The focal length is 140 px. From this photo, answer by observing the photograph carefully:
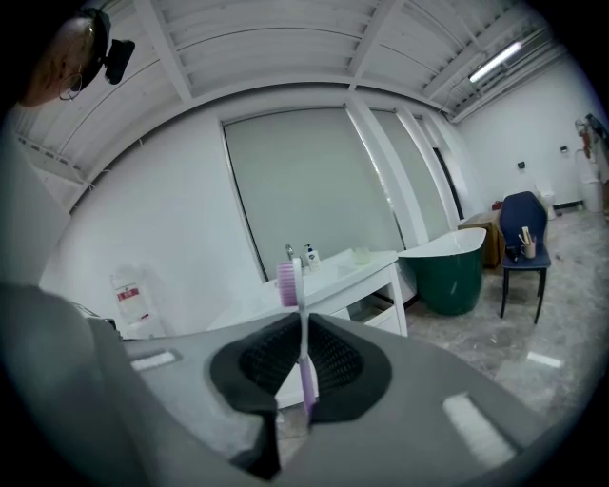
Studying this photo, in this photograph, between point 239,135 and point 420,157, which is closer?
point 239,135

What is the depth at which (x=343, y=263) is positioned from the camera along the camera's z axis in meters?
1.004

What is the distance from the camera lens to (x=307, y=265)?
1.077 metres

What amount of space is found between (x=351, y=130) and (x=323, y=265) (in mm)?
1663

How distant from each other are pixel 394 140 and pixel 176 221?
2661 millimetres

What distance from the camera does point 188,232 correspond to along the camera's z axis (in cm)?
93.2

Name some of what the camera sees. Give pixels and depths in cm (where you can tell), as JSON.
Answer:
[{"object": "toothbrush", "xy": [303, 366]}, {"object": "cup", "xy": [360, 254], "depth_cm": 80.6}]

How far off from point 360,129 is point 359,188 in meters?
0.847

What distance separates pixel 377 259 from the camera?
2.475 ft

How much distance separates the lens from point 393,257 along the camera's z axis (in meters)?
0.702

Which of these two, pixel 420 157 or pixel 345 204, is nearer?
pixel 345 204

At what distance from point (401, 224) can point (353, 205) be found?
25.28 inches

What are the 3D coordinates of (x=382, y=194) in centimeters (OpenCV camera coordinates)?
(85.3, -53.9, 146.8)

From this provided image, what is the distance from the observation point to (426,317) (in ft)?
3.249

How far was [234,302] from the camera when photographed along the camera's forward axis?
0.926m

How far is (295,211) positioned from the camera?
126.7 centimetres

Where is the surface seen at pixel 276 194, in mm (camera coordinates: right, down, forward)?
(-270, -432, 1246)
